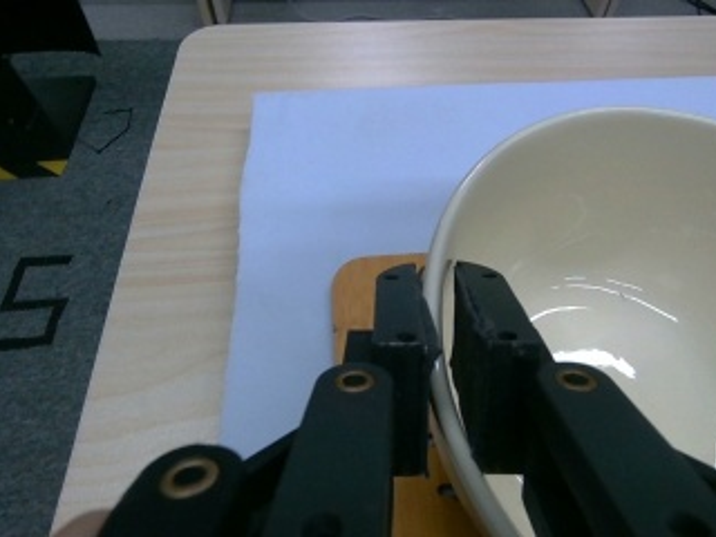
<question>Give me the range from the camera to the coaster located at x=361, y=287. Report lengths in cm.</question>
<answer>about 17.7 cm</answer>
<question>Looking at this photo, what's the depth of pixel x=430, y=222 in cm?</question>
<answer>about 19.7 cm</answer>
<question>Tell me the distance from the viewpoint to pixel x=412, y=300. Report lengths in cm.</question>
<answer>about 8.6 cm</answer>
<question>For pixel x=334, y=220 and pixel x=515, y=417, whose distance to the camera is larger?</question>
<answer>pixel x=334, y=220</answer>
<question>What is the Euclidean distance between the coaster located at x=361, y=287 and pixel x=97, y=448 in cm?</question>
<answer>about 10.5 cm</answer>
